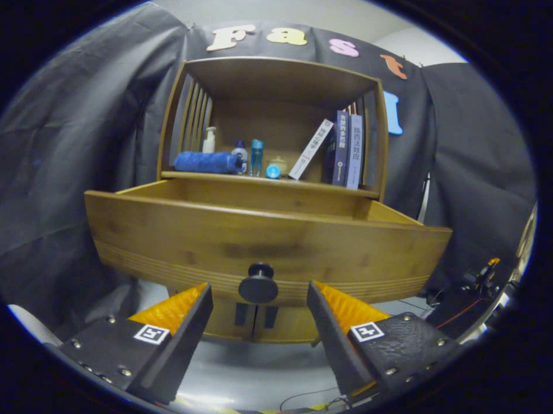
| the countertop @ (269, 181) distance from lens | 41.4 centimeters |
| viewer distance to the drawer @ (263, 244) | 16.2 centimeters |
| closest between the spot at (343, 193) and the spot at (306, 168) | the spot at (343, 193) |
| the spot at (212, 178) camera distance | 40.5 centimeters |
| the spot at (257, 249)/the spot at (140, 297) farther from lens | the spot at (140, 297) |
